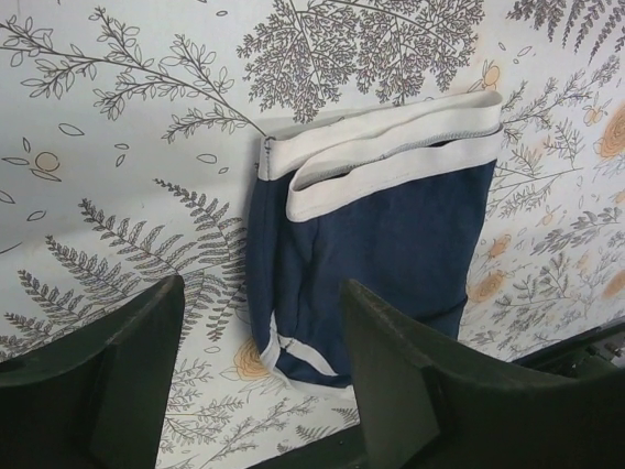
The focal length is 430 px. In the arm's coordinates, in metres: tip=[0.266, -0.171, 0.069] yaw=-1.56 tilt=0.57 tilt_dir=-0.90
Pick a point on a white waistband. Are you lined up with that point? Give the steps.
White waistband: pixel (284, 156)
Where the gripper would land: (207, 221)
Gap right in the picture ≈ 0.032 m
Gap up in the picture ≈ 0.028 m
Picture right, in the arm's axes = (cos(yaw), sin(yaw)) = (cos(-1.56), sin(-1.56)) = (0.011, -1.000)
Picture up, in the arm's axes = (-sin(yaw), cos(yaw)) = (1.000, 0.011)
Move = gap right · picture right + gap up · picture up = 0.032 · (0.011, -1.000) + 0.028 · (1.000, 0.011) = (0.028, -0.032) m
Target = tip + move = (0.266, -0.171) + (0.028, -0.032) = (0.294, -0.203) m
Distance to move = √(0.028² + (-0.032)²) = 0.043 m
Lined up (within 0.02 m)? 0.043 ≥ 0.02, so no
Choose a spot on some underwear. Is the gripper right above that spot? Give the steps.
Underwear: pixel (372, 198)
Where the gripper would land: (207, 221)
Gap right in the picture ≈ 0.081 m
Gap up in the picture ≈ -0.001 m
Picture right, in the arm's axes = (cos(yaw), sin(yaw)) = (cos(-1.56), sin(-1.56)) = (0.011, -1.000)
Picture up, in the arm's axes = (-sin(yaw), cos(yaw)) = (1.000, 0.011)
Move = gap right · picture right + gap up · picture up = 0.081 · (0.011, -1.000) + (-0.001) · (1.000, 0.011) = (0.000, -0.081) m
Target = tip + move = (0.266, -0.171) + (0.000, -0.081) = (0.266, -0.252) m
Distance to move = √(0.000² + (-0.081)²) = 0.081 m
Lined up (within 0.02 m)? 0.081 ≥ 0.02, so no
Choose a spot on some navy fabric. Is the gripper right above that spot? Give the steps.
Navy fabric: pixel (406, 239)
Where the gripper would land: (207, 221)
Gap right in the picture ≈ 0.110 m
Gap up in the picture ≈ -0.032 m
Picture right, in the arm's axes = (cos(yaw), sin(yaw)) = (cos(-1.56), sin(-1.56)) = (0.011, -1.000)
Picture up, in the arm's axes = (-sin(yaw), cos(yaw)) = (1.000, 0.011)
Move = gap right · picture right + gap up · picture up = 0.110 · (0.011, -1.000) + (-0.032) · (1.000, 0.011) = (-0.031, -0.110) m
Target = tip + move = (0.266, -0.171) + (-0.031, -0.110) = (0.235, -0.281) m
Distance to move = √((-0.031)² + (-0.110)²) = 0.114 m
Lined up (within 0.02 m)? 0.114 ≥ 0.02, so no
